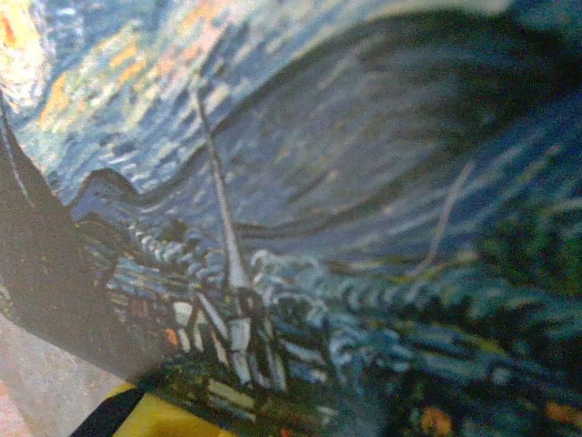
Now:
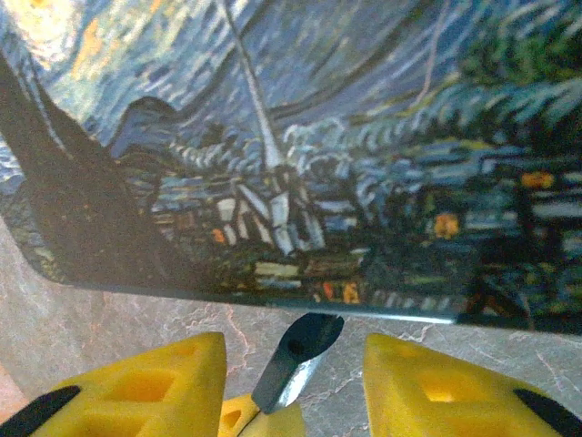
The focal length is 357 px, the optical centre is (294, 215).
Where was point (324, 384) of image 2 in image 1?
out of view
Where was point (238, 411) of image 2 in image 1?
out of view
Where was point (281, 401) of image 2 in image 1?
out of view
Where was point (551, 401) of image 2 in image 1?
on the gripper
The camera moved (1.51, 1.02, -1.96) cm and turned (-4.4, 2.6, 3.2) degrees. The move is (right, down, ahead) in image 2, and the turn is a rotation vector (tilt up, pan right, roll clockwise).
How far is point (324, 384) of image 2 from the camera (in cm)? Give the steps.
In image 1: out of view, so can't triangulate
Depth ≈ 17.5 cm
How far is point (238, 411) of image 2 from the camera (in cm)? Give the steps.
In image 1: out of view, so can't triangulate
Depth ≈ 11.3 cm
